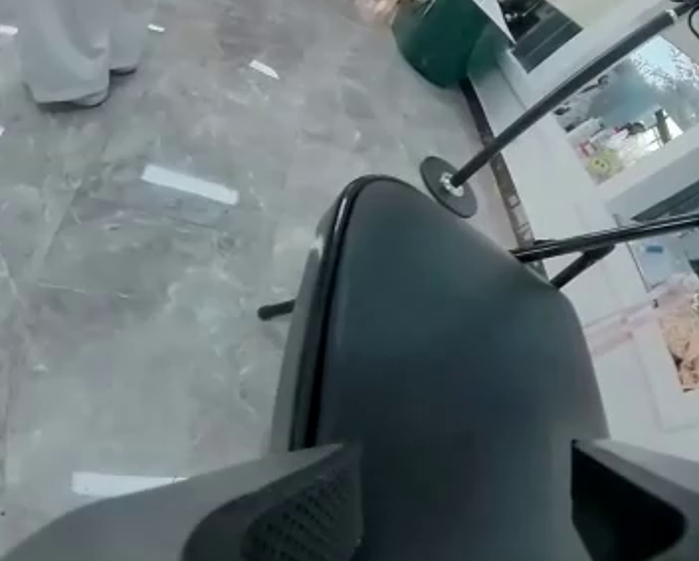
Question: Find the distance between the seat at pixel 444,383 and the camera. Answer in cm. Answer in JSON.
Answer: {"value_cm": 18.1}

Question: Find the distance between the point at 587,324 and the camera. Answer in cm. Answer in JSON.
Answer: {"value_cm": 82.8}

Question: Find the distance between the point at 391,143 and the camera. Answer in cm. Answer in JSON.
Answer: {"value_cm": 106.8}

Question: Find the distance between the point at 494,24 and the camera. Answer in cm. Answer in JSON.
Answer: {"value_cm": 125.6}

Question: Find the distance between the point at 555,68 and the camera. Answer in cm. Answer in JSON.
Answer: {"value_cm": 120.3}

